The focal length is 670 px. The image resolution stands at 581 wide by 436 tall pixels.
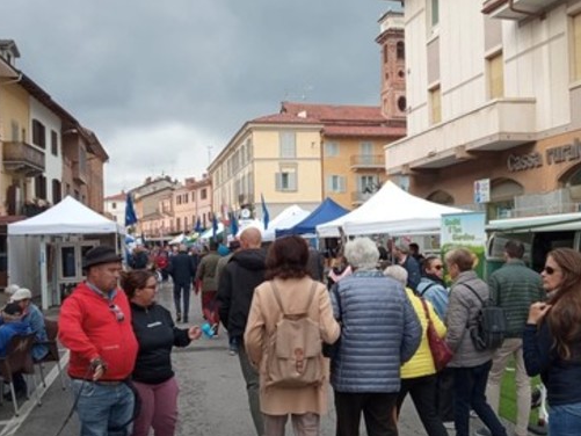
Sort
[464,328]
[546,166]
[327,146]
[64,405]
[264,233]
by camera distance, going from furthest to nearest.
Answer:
1. [327,146]
2. [264,233]
3. [546,166]
4. [64,405]
5. [464,328]

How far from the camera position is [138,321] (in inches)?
191

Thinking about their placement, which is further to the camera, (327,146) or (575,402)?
(327,146)

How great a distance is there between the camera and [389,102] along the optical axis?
200 feet

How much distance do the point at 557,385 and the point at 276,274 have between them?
167 cm

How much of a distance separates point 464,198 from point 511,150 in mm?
3325

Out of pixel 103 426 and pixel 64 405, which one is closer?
pixel 103 426

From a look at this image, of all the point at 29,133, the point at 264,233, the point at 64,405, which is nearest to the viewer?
the point at 64,405

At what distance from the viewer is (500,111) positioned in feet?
59.2

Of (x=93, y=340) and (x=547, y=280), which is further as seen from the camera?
(x=93, y=340)

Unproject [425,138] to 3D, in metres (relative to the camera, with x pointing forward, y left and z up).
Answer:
(22.54, -4.57, 2.69)

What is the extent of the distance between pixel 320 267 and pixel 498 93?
38.2 ft

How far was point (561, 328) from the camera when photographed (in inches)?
131

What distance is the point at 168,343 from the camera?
4.93 m

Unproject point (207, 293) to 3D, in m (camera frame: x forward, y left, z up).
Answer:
(12.43, 1.54, -1.41)

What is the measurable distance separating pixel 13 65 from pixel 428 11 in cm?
2193

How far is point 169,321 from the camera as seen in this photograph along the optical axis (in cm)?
509

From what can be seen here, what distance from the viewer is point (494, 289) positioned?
600 centimetres

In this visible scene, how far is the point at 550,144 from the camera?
57.2 feet

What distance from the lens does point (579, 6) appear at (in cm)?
1616

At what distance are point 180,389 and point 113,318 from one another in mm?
4252

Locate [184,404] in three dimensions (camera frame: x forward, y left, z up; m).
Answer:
(7.63, 1.20, -2.12)

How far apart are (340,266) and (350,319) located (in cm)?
866
